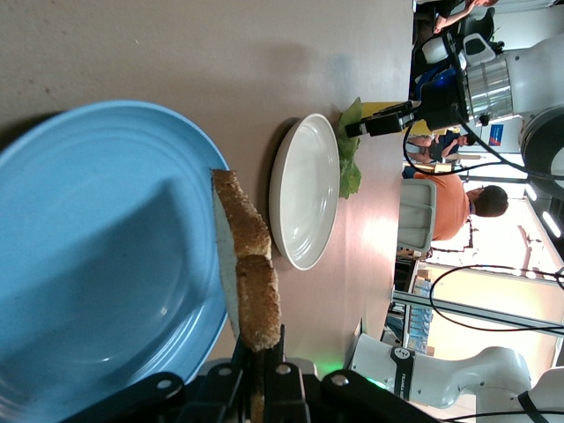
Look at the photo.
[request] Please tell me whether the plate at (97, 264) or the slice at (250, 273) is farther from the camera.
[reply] The more distant is the plate.
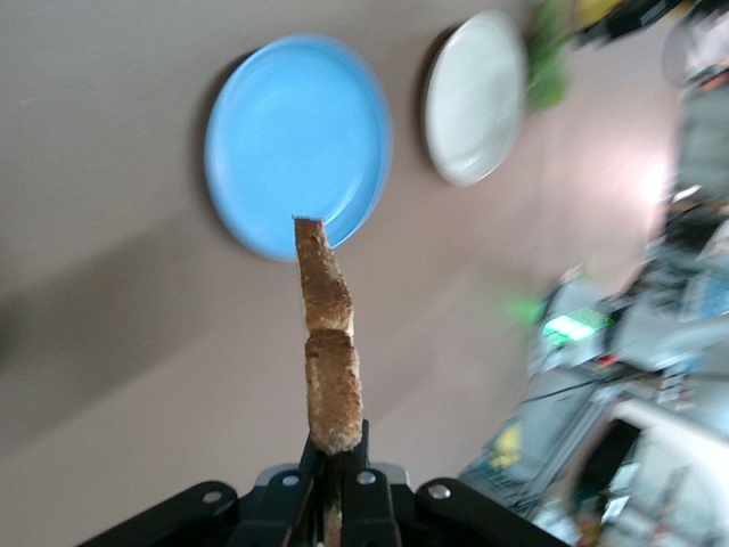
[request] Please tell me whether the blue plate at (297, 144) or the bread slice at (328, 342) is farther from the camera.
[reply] The more distant is the blue plate.
